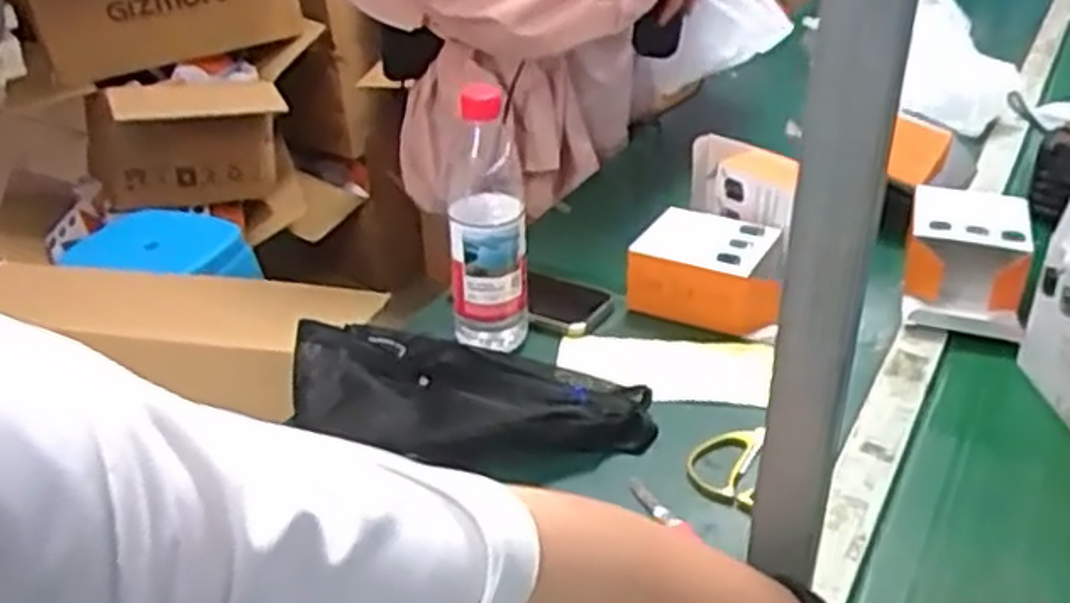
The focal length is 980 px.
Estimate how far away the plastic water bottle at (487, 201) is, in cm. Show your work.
Endpoints: (481, 82), (491, 350)
Actual size ≈ 22.2 cm
Size in pixels = √((491 − 481)² + (350 − 82)²) = 268 px
Depth = focal length × actual size ÷ size in pixels = 980 × 22.2 ÷ 268 = 81.2 cm
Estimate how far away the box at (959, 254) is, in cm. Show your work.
Endpoints: (975, 190), (956, 332)
Actual size ≈ 13.2 cm
Size in pixels = √((975 − 956)² + (332 − 190)²) = 143 px
Depth = focal length × actual size ÷ size in pixels = 980 × 13.2 ÷ 143 = 90.5 cm
